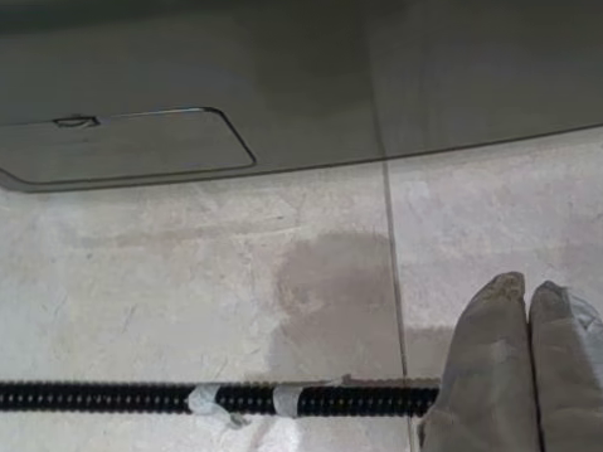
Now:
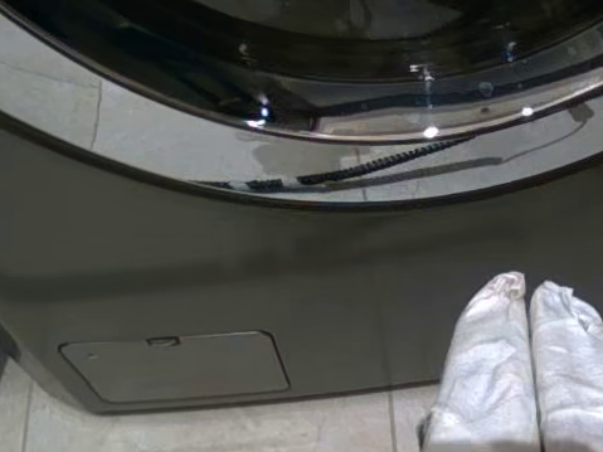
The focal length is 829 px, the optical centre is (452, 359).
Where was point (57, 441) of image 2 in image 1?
out of view
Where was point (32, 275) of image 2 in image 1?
out of view
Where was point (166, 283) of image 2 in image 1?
[56, 55]
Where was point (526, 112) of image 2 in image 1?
out of view
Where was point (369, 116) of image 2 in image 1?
out of view
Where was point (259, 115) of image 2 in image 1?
out of view
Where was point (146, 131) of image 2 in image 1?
out of view
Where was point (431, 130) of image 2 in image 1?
out of view
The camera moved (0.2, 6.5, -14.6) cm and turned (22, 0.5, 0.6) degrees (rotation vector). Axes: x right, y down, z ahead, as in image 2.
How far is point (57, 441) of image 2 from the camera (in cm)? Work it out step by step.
In image 1: out of view, so can't triangulate
Depth by eye ≈ 73.5 cm
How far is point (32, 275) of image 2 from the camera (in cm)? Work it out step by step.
In image 1: out of view, so can't triangulate
Depth by eye ≈ 53.2 cm
